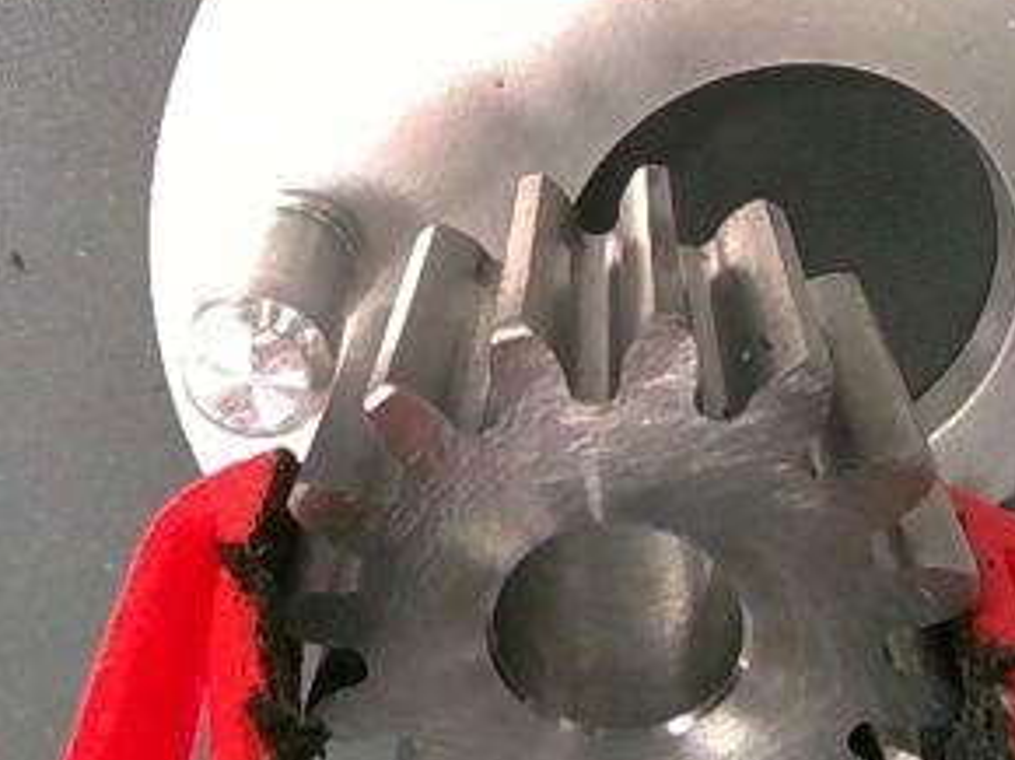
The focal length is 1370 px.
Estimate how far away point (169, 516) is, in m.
0.087
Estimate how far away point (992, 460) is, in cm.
15.1
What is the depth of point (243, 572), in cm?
8.0
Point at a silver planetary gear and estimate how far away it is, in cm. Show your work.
Position in the image: (628, 506)
Opposite edges: (306, 479), (970, 580)
Size in pixels = √((970 - 306)² + (580 - 479)²) = 672 px
Actual size ≈ 3.9 cm
Depth = focal length · actual size / size in pixels = 1370 · 3.9 / 672 = 8.0 cm
